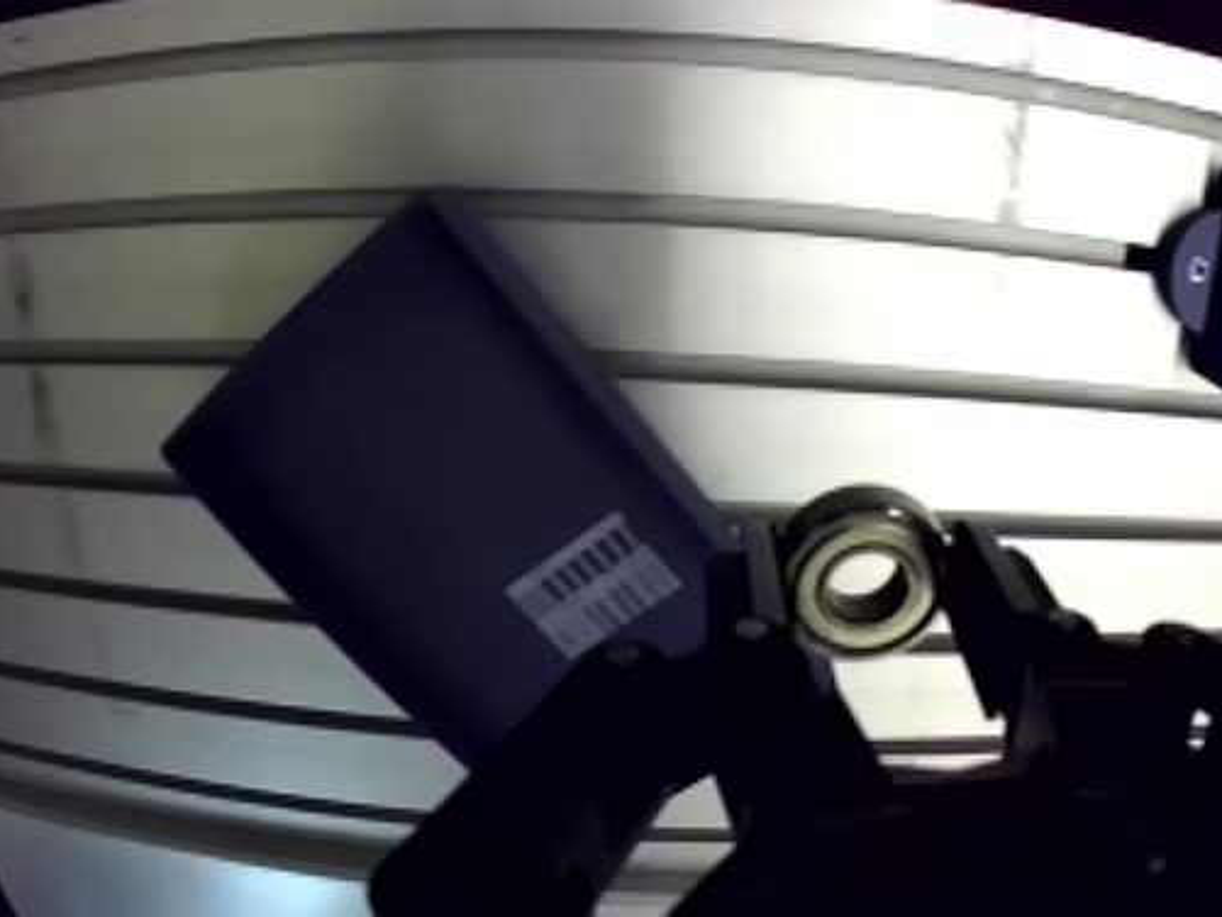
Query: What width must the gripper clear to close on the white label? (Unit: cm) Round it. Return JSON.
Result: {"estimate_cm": 4}
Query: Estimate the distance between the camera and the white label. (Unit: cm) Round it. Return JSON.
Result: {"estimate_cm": 32}
